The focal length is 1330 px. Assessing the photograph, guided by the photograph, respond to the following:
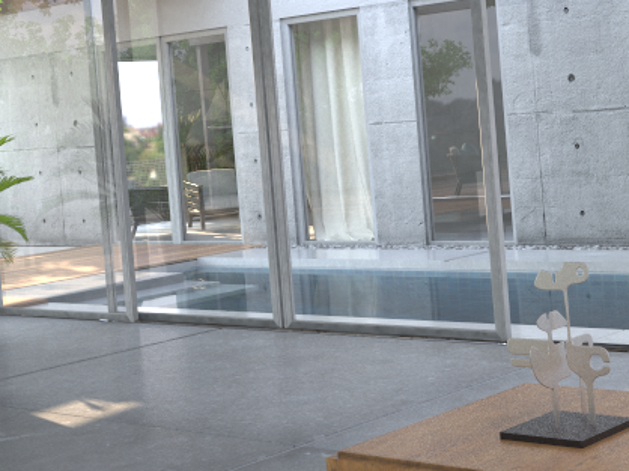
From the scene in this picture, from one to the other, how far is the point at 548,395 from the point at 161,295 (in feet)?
18.3

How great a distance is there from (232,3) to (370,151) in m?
1.55

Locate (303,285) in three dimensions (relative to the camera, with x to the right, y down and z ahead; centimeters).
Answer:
(-7, 32, 883)

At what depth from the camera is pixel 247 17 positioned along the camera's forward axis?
8.90m

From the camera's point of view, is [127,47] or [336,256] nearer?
[336,256]

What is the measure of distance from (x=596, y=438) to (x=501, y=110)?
8994 millimetres

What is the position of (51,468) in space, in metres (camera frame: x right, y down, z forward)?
(-1.08, 0.96, 5.78)

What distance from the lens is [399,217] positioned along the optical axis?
8178 mm

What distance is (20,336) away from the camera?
385 inches

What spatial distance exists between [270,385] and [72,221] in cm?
373

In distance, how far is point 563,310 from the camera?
902cm

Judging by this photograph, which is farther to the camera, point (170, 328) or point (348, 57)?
point (170, 328)

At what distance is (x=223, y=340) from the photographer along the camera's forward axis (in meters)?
8.72

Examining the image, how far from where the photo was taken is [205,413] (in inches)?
259

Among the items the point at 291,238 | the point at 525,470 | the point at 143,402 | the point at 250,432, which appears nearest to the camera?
the point at 525,470

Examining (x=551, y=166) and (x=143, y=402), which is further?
(x=551, y=166)

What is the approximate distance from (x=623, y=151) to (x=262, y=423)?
6.44m

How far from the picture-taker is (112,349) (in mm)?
8784

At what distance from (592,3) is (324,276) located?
455 cm

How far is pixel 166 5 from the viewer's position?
945 cm

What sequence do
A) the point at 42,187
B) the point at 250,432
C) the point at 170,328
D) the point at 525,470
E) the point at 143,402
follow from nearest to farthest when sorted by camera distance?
the point at 525,470
the point at 250,432
the point at 143,402
the point at 170,328
the point at 42,187

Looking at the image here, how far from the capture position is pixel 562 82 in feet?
39.6

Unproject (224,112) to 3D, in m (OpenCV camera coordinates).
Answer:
(-0.60, -0.84, 9.16)
